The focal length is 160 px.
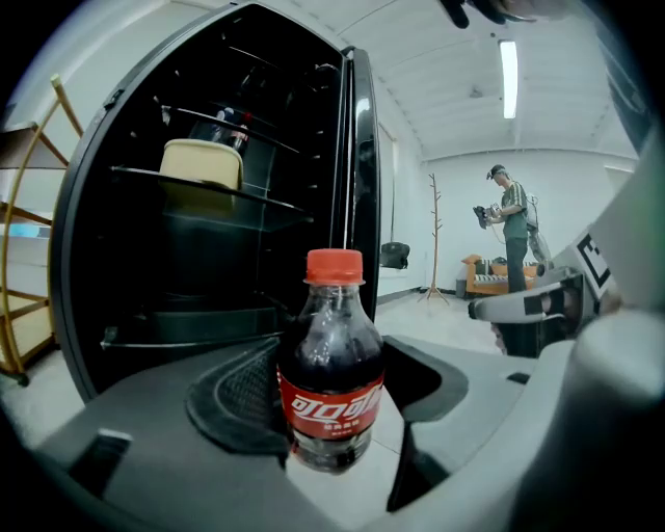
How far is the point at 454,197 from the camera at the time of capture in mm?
2456

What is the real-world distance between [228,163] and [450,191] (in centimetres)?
364.7

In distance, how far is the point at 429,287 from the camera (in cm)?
272.3

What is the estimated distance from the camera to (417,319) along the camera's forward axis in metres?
1.19

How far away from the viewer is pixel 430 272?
2769mm

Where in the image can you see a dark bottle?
[236,134]

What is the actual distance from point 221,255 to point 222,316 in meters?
0.18

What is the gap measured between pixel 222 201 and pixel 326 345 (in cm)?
25.1

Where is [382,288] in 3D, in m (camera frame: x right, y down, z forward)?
(0.526, 0.258, 1.556)

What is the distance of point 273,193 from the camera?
42.4cm

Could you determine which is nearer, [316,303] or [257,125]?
[316,303]

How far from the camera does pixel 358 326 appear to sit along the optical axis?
96 mm

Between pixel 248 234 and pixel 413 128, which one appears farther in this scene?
pixel 413 128

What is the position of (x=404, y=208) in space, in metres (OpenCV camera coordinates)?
(1.116, -0.842, 2.201)

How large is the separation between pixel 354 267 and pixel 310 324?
0.05 m

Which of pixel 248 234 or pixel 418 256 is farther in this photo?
pixel 418 256

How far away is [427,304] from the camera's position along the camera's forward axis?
1664 mm

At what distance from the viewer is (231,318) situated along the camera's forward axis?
0.30 m
